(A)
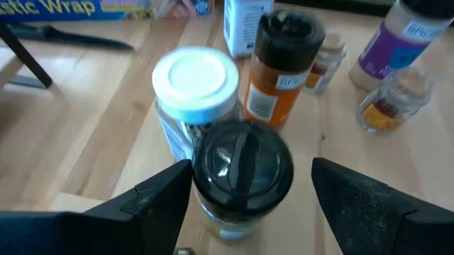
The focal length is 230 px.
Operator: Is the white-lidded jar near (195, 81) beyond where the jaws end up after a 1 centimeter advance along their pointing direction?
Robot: yes
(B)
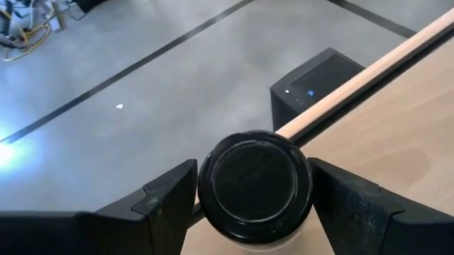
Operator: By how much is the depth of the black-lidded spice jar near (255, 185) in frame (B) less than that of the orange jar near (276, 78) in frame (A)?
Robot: 7.7 centimeters
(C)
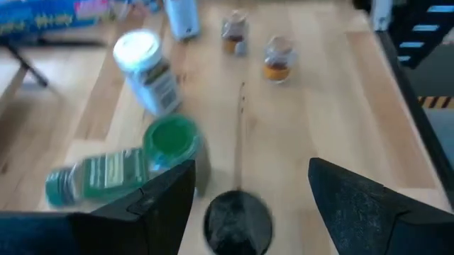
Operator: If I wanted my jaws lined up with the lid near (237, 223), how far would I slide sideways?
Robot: left: 0.4 centimeters
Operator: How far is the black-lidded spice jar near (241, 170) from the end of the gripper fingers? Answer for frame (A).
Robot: approximately 1.8 centimeters
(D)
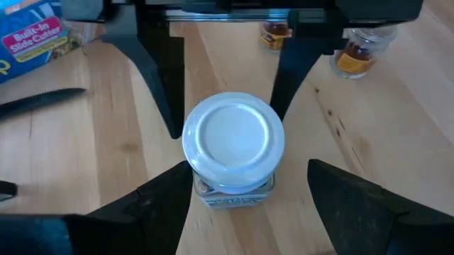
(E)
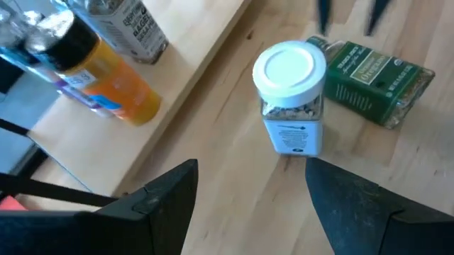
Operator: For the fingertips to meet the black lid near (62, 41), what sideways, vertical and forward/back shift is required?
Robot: left: 12.7 centimeters, up: 5.9 centimeters and forward: 7.4 centimeters
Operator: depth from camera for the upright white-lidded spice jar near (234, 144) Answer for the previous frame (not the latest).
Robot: approximately 9.8 centimeters
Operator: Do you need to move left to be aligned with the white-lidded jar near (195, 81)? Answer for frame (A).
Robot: yes
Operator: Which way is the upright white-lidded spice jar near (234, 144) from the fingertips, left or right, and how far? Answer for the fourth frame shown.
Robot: left: 0.8 centimeters
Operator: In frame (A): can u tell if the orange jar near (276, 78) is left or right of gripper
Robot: right
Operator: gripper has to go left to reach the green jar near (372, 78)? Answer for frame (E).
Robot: no
